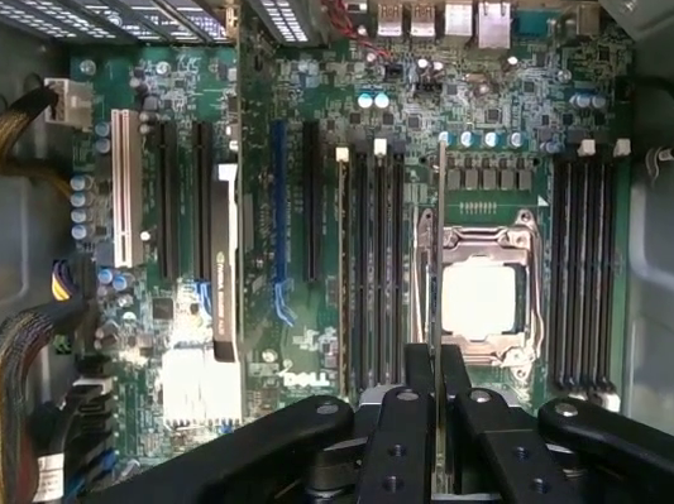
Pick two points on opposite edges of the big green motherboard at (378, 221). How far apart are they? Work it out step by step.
True span ~ 31.0 cm
Edges: (92, 254), (628, 193)
Apparent span = sqrt((628 - 92)**2 + (254 - 193)**2) = 539 px
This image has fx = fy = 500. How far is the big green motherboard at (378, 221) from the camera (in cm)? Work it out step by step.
Distance = focal length * true span / apparent span = 500 * 31.0 / 539 = 28.8 cm
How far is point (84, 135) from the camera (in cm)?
27.8
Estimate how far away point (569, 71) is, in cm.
28.7
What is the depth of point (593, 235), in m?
0.29
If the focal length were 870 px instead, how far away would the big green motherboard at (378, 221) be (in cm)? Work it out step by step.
Distance = focal length * true span / apparent span = 870 * 31.0 / 539 = 50.0 cm
